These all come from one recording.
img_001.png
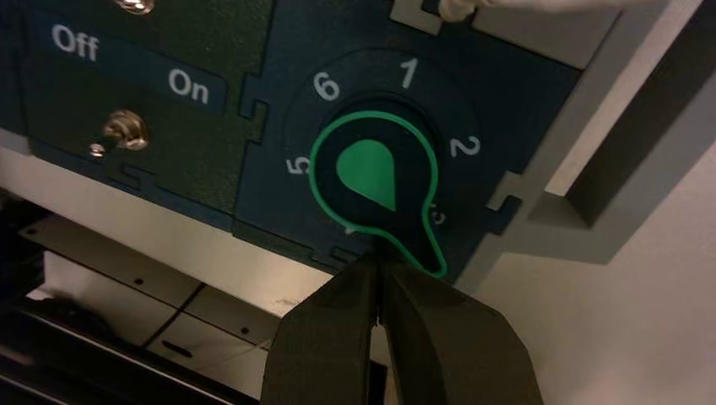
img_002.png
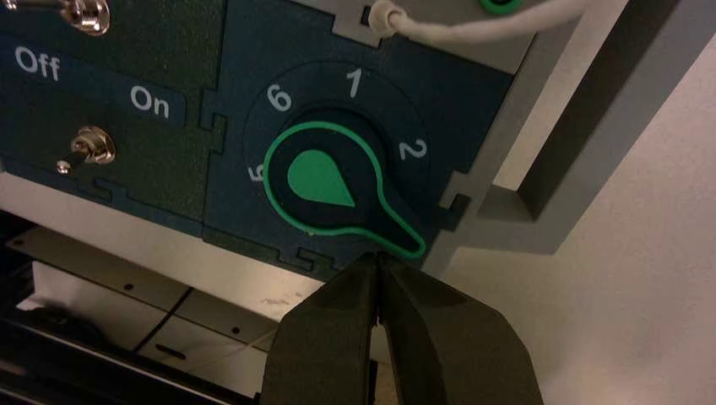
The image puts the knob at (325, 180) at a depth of 12.1 centimeters.
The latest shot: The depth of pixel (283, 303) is 30.4 centimeters.
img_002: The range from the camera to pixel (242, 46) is 12.6 centimeters.
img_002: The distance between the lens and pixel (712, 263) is 22.7 centimeters.
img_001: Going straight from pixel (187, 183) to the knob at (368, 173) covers 8.6 centimeters.
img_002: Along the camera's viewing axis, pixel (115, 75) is 13.8 centimeters out.
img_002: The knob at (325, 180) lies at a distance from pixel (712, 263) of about 26.5 centimeters.
